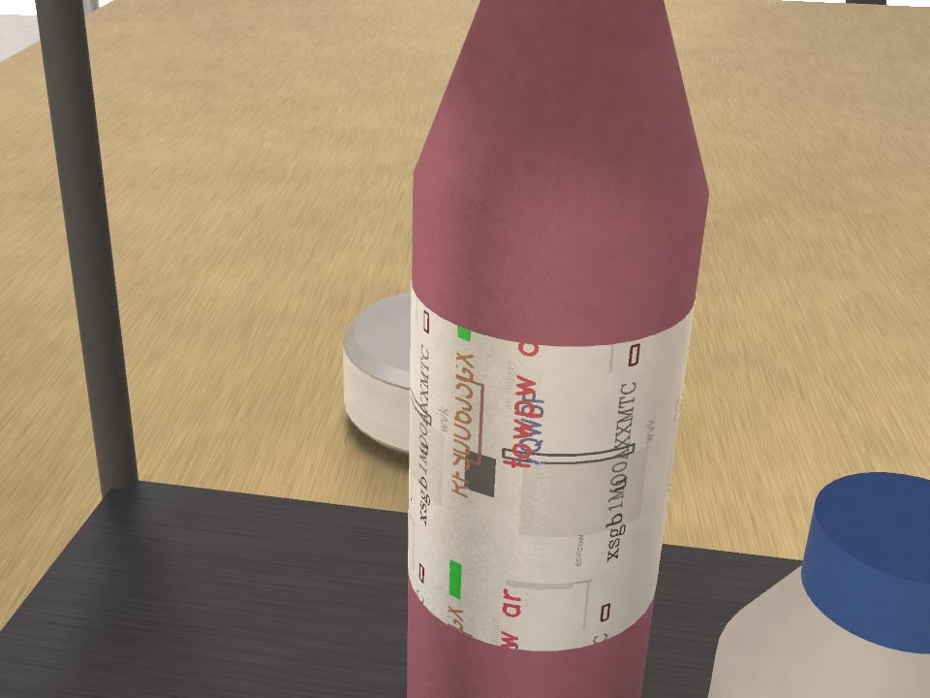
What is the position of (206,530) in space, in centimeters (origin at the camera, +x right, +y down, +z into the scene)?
(-7.9, 5.6, 35.3)

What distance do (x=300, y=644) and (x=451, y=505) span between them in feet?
0.297

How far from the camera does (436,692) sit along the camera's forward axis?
10.68 inches

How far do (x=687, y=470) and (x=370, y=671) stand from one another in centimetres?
16.5

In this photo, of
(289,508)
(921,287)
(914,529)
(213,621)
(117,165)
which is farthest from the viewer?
(117,165)

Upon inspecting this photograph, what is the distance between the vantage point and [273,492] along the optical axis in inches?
15.77

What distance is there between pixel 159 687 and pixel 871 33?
3.445 feet

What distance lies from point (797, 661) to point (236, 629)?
17.7cm

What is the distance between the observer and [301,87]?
88.4cm

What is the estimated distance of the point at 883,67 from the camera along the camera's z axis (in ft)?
3.310

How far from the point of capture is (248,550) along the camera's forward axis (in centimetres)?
34.6

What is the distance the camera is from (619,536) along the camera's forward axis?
244 millimetres

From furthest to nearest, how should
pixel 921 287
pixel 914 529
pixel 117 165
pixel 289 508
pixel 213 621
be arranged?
pixel 117 165, pixel 921 287, pixel 289 508, pixel 213 621, pixel 914 529

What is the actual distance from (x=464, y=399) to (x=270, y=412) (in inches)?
9.13

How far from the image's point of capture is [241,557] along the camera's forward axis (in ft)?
1.122

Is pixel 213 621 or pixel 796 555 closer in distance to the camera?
pixel 213 621

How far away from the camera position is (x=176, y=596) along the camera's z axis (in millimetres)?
326

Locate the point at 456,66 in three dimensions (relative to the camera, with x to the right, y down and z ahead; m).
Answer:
(-0.002, -0.054, 0.222)

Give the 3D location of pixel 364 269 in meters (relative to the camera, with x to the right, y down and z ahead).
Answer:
(-0.050, -0.040, 0.576)

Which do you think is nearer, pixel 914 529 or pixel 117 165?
pixel 914 529

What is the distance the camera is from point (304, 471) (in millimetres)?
413

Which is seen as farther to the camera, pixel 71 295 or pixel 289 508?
pixel 71 295

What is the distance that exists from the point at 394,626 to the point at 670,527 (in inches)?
4.57
